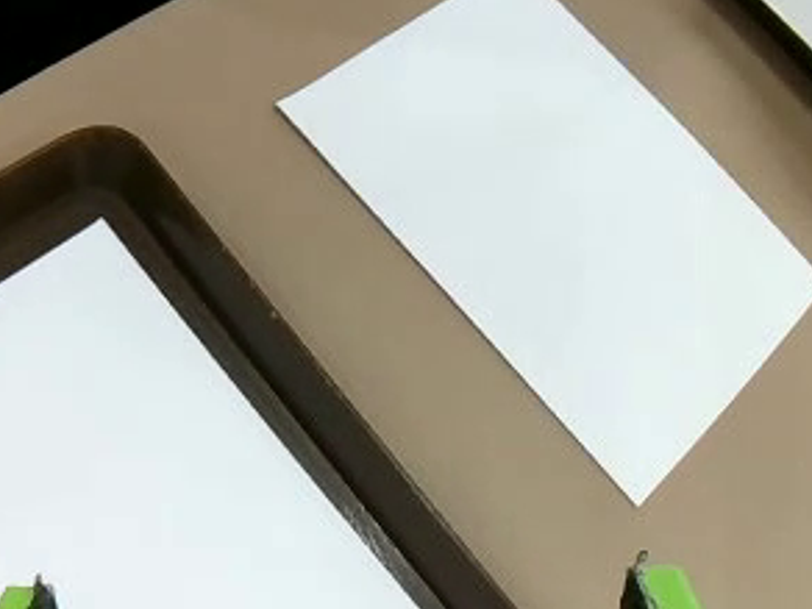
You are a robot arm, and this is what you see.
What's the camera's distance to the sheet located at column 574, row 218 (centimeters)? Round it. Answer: 57 cm
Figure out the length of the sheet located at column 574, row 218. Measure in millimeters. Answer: 293 mm
